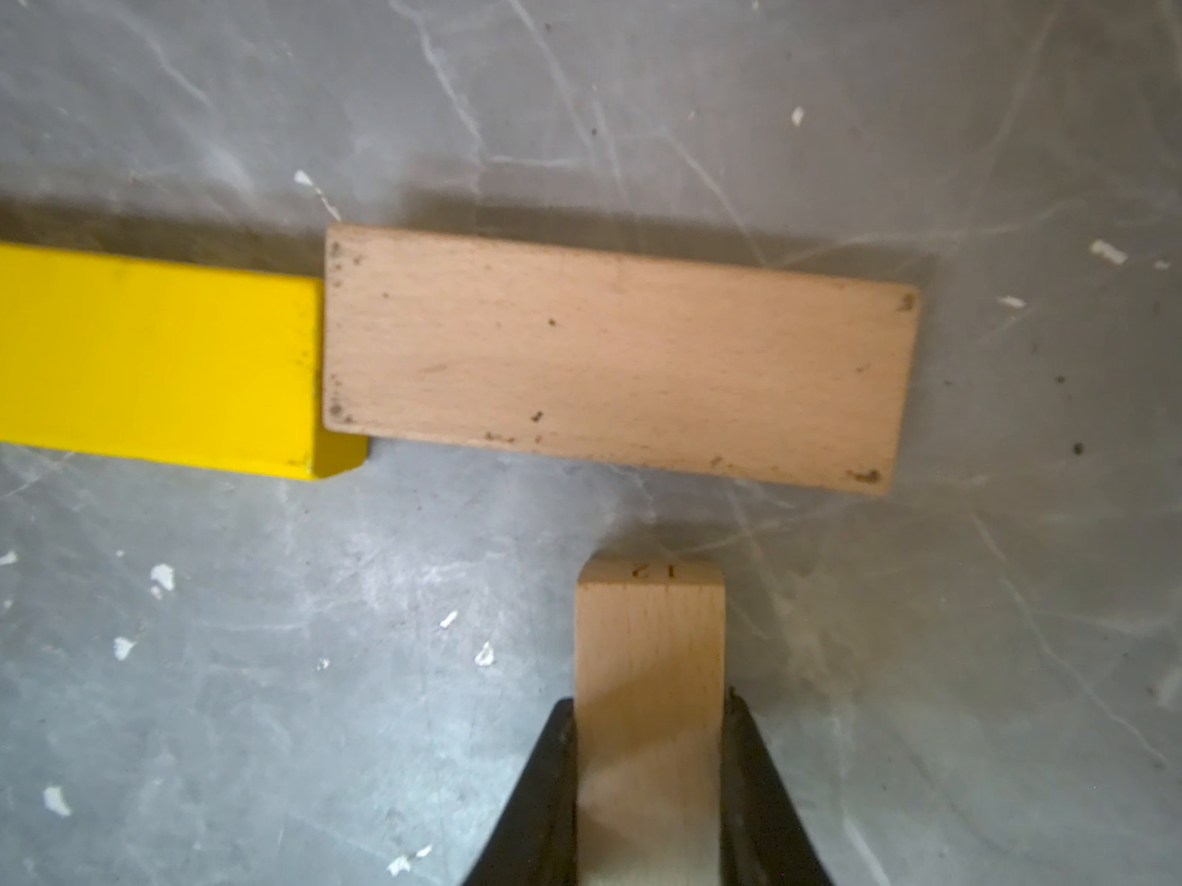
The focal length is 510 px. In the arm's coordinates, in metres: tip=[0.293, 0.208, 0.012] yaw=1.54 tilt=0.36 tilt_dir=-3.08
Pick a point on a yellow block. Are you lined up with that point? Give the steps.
Yellow block: pixel (61, 349)
Where the gripper would land: (642, 728)
Offset right in the picture ≈ -0.094 m
Offset up in the picture ≈ 0.064 m
Picture right, in the arm's axes = (cos(yaw), sin(yaw)) = (cos(1.54), sin(1.54)) = (0.031, 1.000)
Picture up, in the arm's axes = (-sin(yaw), cos(yaw)) = (-1.000, 0.031)
Move = offset right · picture right + offset up · picture up = -0.094 · (0.031, 1.000) + 0.064 · (-1.000, 0.031) = (-0.067, -0.092) m
Target = tip + move = (0.293, 0.208) + (-0.067, -0.092) = (0.226, 0.116) m
Length of the move = √((-0.067)² + (-0.092)²) = 0.114 m
Lined up (within 0.02 m)? 0.114 ≥ 0.02, so no
